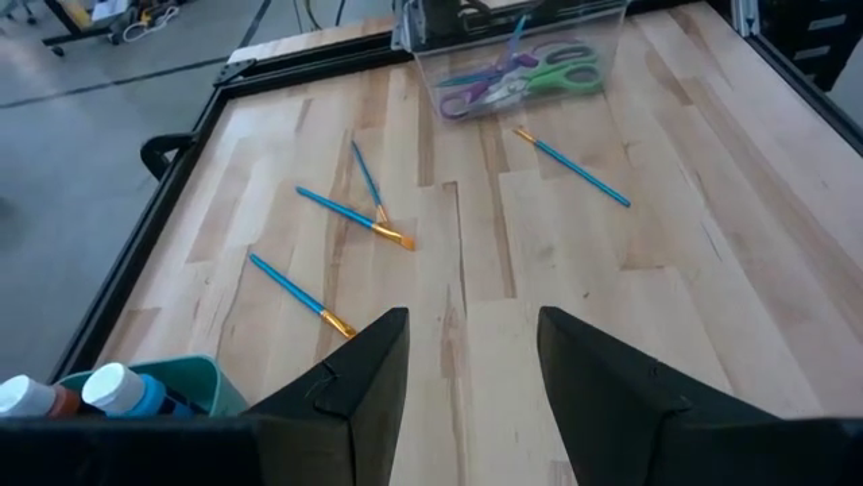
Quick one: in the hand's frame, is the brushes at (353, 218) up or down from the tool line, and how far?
You'd move 2.9 in down.
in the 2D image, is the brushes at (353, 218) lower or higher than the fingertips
The brushes at (353, 218) is higher in the 2D image.
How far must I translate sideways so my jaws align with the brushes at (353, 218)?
Roughly 3.8 in left for the brushes at (353, 218).
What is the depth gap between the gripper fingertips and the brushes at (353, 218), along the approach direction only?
Approximately 13.8 in.
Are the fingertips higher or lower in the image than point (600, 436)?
In the image, the fingertips appear higher than point (600, 436).
